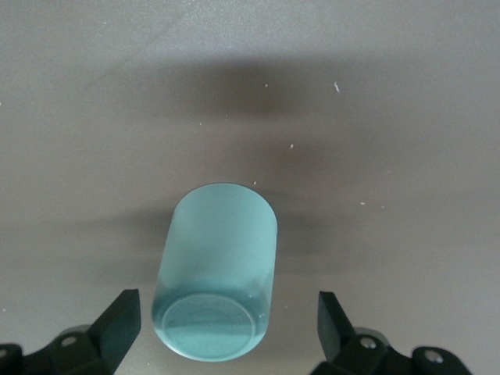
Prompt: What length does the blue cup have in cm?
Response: 10.3 cm

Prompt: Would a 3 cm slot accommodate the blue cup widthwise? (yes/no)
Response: No

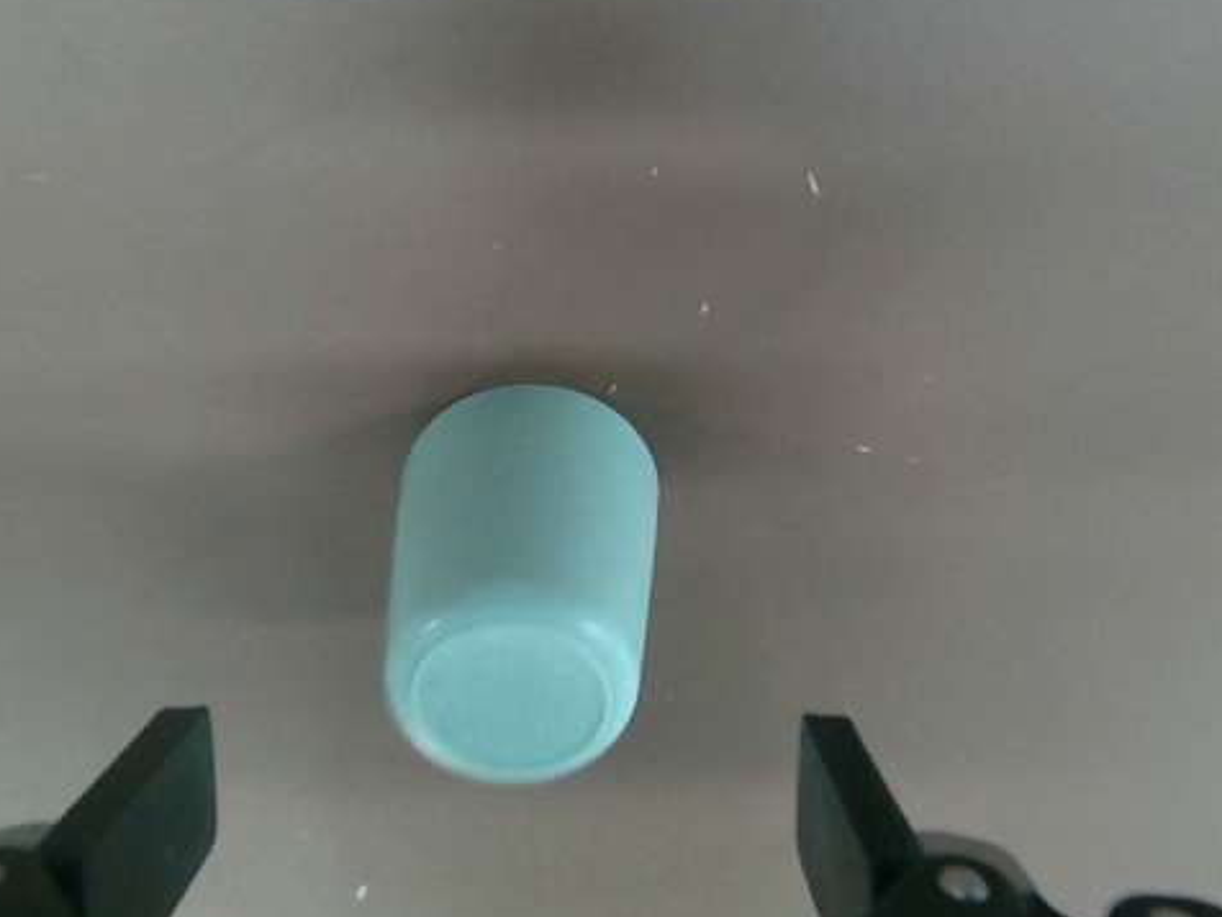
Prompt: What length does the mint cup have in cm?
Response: 10.2 cm

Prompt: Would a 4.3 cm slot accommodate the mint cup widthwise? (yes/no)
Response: No

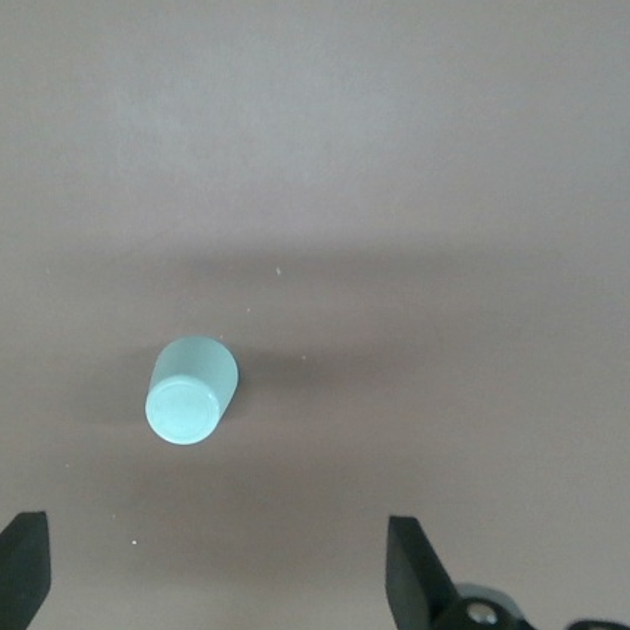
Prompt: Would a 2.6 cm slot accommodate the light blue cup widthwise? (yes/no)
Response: No

